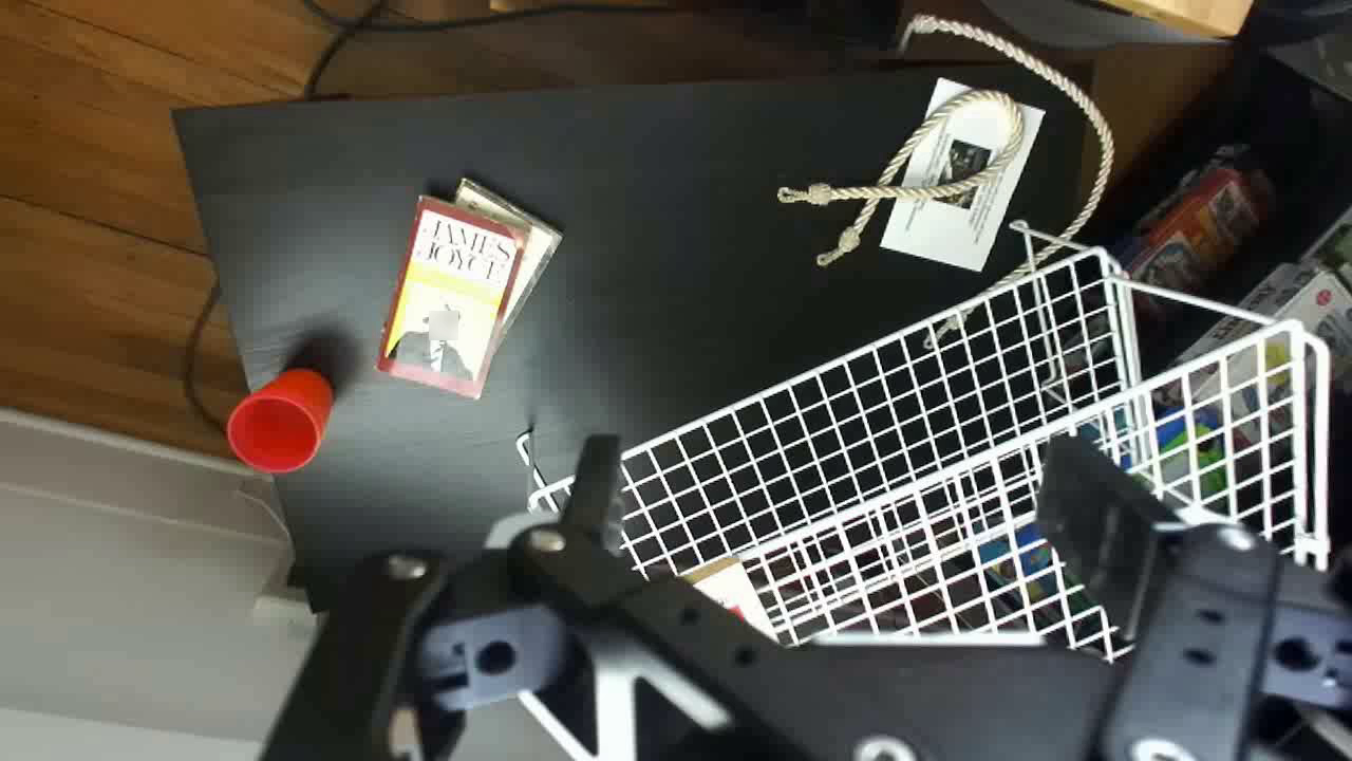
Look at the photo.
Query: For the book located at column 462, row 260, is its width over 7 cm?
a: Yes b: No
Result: a
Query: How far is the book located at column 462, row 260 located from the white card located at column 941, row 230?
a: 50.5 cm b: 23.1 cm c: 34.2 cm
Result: a
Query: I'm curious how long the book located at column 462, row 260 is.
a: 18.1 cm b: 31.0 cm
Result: a
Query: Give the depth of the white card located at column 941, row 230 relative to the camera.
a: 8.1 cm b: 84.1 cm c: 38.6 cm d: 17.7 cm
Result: b
